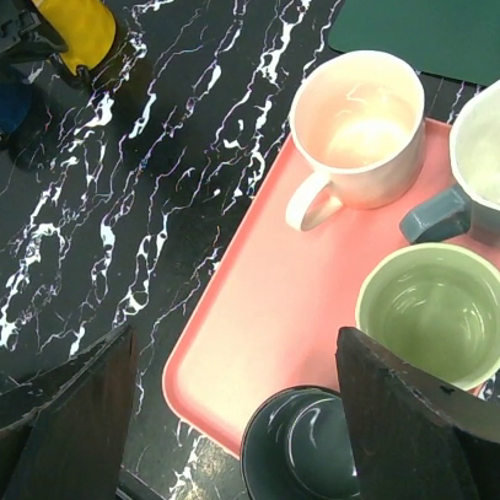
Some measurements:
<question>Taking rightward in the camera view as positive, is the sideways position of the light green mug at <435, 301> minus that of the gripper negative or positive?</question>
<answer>positive</answer>
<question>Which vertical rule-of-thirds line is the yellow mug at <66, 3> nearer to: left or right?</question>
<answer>left</answer>
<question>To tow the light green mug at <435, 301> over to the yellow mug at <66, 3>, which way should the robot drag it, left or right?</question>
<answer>left</answer>
